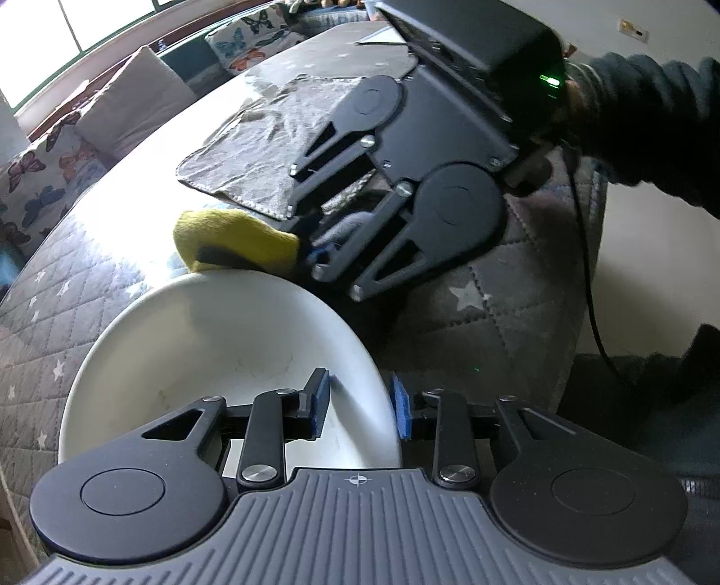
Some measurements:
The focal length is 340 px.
the crumpled grey towel at (270, 144) or the wide white bowl at (216, 342) in front: the wide white bowl
closer one (the spot at (239, 80), the folded yellow cloth at (234, 241)): the folded yellow cloth at (234, 241)
real distance the folded yellow cloth at (234, 241) to the wide white bowl at (216, 342): 6.3 centimetres
the quilted grey table cover at (486, 324) distance to camera: 19.5 centimetres
depth of the spot at (114, 80): 104.5 centimetres
d(the spot at (111, 231), the crumpled grey towel at (270, 144)): 22.9 centimetres
the spot at (111, 231)-the spot at (138, 154) closer to camera: the spot at (111, 231)
